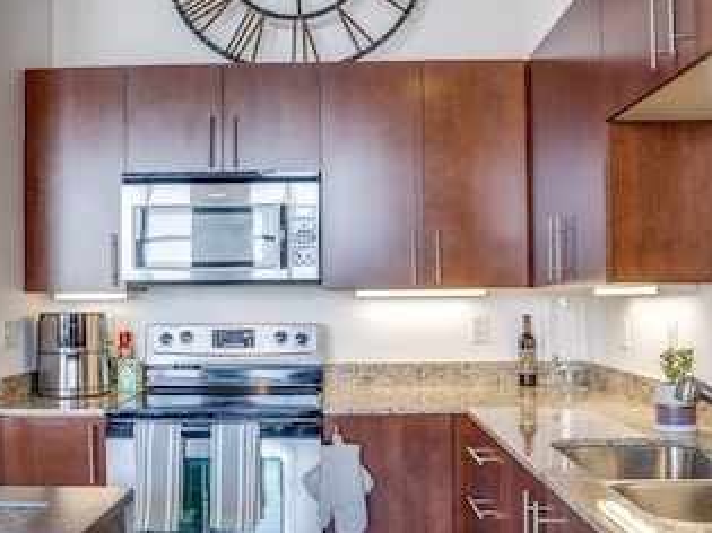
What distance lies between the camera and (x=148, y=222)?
289 centimetres

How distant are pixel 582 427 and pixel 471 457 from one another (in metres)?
0.45

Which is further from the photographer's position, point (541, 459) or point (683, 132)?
point (683, 132)

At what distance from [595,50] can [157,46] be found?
1933 mm

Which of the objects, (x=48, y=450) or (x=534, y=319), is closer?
(x=48, y=450)

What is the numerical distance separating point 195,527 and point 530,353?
1539mm

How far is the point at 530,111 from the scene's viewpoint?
2.94m

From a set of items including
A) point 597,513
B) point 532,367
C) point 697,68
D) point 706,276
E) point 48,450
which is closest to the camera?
point 597,513

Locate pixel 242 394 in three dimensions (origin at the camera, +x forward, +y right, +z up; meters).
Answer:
(2.99, -0.46, -0.52)

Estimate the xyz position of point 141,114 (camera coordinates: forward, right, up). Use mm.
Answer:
(2927, -847, 597)

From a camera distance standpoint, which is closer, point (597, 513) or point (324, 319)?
point (597, 513)

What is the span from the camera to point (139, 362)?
3.08 m

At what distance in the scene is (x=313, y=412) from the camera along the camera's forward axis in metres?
2.59

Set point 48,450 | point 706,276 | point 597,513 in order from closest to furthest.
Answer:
point 597,513, point 706,276, point 48,450

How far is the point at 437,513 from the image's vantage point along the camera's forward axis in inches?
102

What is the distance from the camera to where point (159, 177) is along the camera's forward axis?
2890 millimetres

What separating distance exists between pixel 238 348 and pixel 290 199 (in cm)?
67

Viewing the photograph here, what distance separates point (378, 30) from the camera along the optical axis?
332 cm

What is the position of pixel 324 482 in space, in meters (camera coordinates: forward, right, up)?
(2.49, -0.11, -0.73)

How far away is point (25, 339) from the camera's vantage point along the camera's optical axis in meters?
2.91

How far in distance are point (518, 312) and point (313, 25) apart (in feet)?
5.06

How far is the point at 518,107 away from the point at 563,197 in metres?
0.57

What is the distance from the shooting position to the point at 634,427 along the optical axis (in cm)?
219
